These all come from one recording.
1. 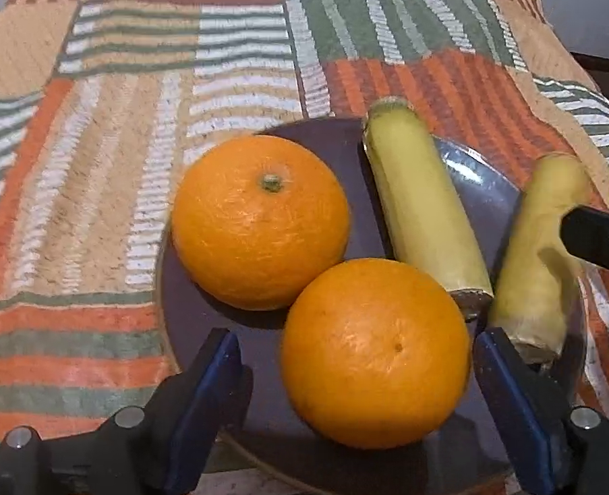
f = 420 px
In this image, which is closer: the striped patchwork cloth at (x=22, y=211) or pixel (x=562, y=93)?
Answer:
the striped patchwork cloth at (x=22, y=211)
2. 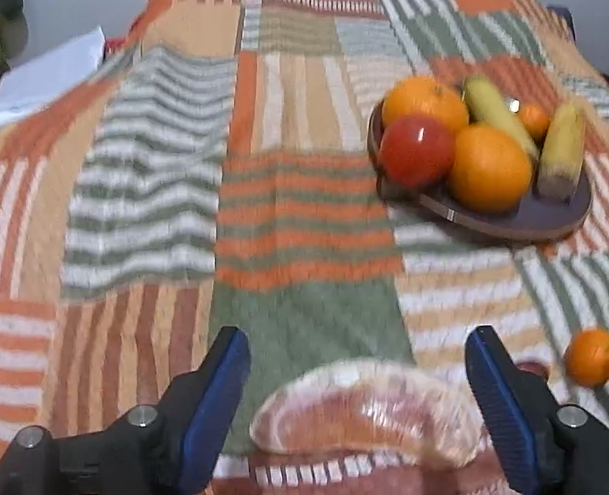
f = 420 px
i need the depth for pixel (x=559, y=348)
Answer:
208 mm
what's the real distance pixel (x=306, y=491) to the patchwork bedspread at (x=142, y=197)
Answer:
220 mm
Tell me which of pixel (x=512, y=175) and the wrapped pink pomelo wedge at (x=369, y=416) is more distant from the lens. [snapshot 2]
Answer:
pixel (x=512, y=175)
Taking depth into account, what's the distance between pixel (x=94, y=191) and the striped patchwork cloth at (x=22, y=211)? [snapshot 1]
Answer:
45 mm
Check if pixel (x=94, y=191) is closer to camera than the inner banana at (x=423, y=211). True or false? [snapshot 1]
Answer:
false
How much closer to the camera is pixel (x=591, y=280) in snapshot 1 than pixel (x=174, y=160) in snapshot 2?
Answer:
114 mm
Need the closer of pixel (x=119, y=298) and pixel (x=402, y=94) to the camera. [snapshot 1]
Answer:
pixel (x=119, y=298)
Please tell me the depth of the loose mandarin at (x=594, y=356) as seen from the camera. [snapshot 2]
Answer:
181 mm
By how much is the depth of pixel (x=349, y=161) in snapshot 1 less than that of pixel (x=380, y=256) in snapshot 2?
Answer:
44 mm
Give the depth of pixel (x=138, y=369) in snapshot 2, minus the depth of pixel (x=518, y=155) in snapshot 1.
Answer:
-42 mm
